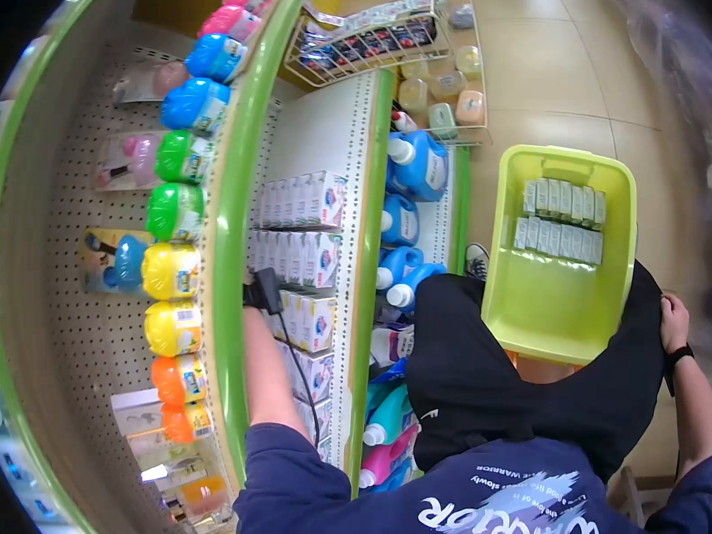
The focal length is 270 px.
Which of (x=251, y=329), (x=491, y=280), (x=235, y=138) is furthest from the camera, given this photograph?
(x=491, y=280)

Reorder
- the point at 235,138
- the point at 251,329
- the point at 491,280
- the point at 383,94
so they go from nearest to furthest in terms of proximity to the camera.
the point at 235,138 → the point at 251,329 → the point at 383,94 → the point at 491,280

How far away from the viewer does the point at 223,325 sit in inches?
10.47

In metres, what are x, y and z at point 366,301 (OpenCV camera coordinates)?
(0.019, 0.063, 0.497)

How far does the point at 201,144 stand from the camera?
267mm

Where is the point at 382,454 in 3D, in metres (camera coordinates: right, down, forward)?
(0.070, 0.550, 0.663)

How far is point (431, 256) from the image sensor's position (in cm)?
81.1

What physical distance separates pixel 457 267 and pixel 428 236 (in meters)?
0.13

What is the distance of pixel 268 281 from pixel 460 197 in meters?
0.63

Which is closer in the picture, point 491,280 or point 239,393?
point 239,393

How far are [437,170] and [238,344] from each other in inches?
25.95

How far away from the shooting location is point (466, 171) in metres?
0.78

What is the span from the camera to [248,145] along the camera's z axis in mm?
266

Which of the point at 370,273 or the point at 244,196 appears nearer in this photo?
the point at 244,196

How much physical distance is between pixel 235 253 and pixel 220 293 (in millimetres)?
45

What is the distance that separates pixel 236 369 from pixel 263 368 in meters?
0.06

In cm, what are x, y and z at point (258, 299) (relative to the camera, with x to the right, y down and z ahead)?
(-14.5, 4.6, 38.6)

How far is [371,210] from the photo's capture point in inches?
19.42

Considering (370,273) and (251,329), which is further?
(370,273)

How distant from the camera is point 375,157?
493mm

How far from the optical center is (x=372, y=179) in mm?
496

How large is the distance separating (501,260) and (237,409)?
83.1cm

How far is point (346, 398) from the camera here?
1.680 ft
